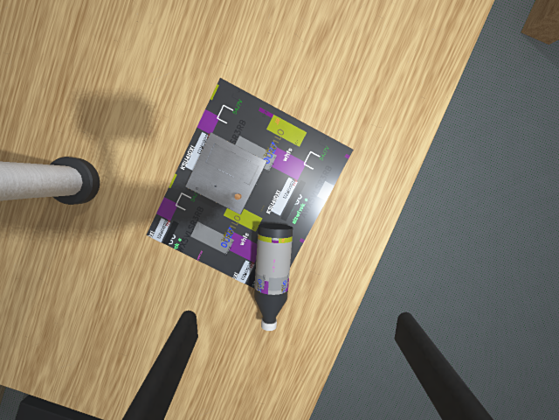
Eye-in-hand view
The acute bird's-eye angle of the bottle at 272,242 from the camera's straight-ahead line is 6 deg.
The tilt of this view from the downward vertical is 6 deg.
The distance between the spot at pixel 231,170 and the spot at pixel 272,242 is 161 mm.
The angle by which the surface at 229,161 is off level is 0 deg.
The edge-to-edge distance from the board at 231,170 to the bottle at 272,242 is 44 mm.
